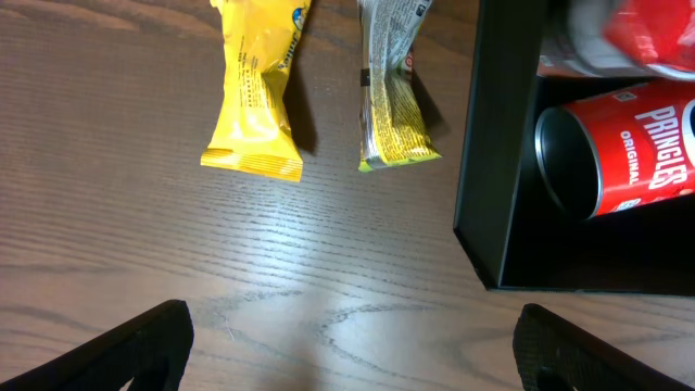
- How far apart sideways are the gripper tips and the yellow packet at pixel <252, 147>, and in what direction?
- 0.059 m left.
- Measure how far the yellow packet at pixel <252, 147> sits above or below the gripper's centerline in the wrist view.
- 0.004 m up.
- How much more must the gripper move forward for its fingers to be level with the yellow packet at pixel <252, 147>?
- Approximately 0.136 m.
